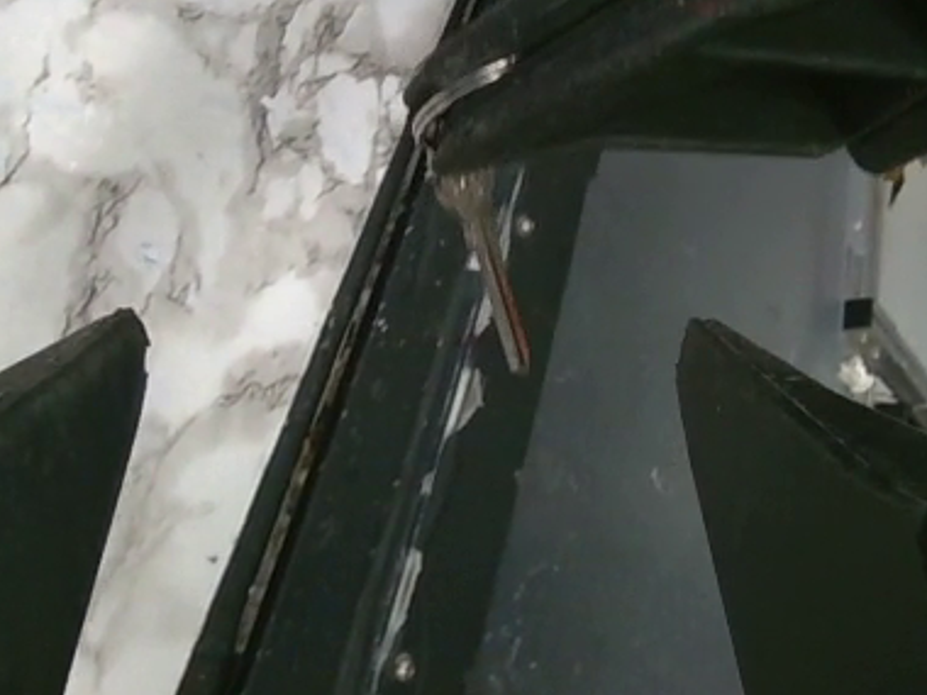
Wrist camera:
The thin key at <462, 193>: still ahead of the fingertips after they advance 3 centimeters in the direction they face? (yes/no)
No.
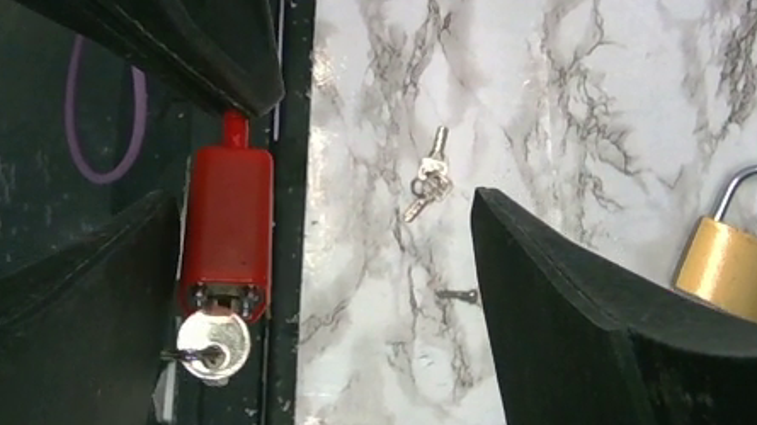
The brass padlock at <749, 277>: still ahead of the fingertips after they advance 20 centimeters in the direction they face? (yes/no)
No.
